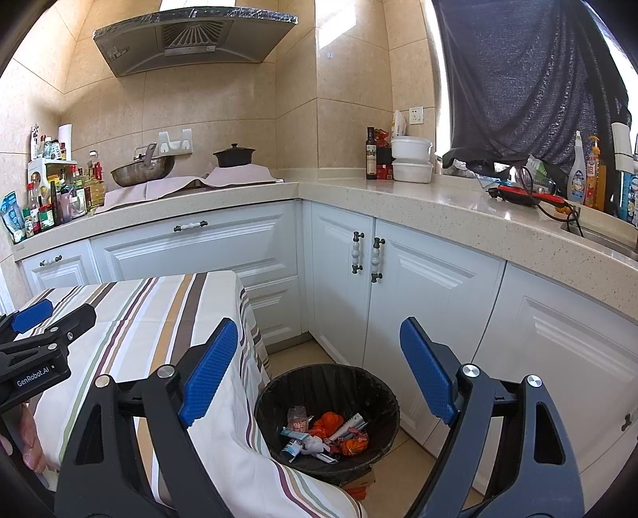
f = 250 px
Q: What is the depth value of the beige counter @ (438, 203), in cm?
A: 39.7 cm
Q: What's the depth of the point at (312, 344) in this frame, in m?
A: 1.165 m
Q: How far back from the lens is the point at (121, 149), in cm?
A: 88.9 cm
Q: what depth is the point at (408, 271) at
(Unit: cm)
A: 53.5 cm
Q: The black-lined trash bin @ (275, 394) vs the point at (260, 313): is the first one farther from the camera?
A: No
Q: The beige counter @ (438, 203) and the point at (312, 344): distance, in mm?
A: 963 mm
